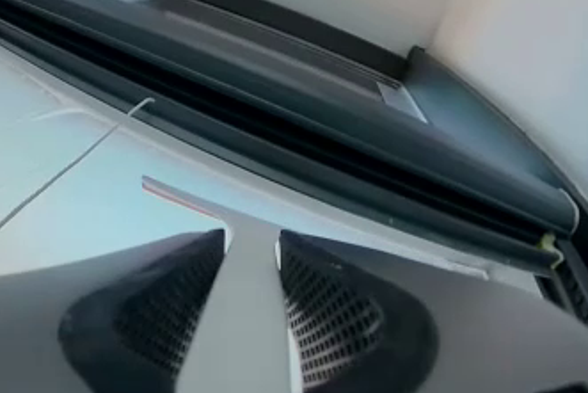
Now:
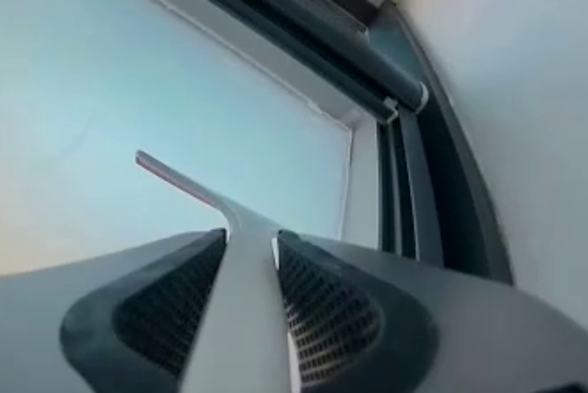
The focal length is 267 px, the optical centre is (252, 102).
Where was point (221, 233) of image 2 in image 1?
on the gripper
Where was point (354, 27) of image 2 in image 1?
[386, 86]
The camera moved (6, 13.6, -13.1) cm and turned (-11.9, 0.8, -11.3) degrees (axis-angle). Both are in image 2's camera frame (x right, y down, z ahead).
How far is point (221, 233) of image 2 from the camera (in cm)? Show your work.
Same point in image 1: it moves with the camera, so can't triangulate
Estimated depth ≈ 10.1 cm
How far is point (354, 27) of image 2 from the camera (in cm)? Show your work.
Same point in image 1: (386, 86)
Lens distortion: too large to triangulate
Estimated depth ≈ 89.9 cm
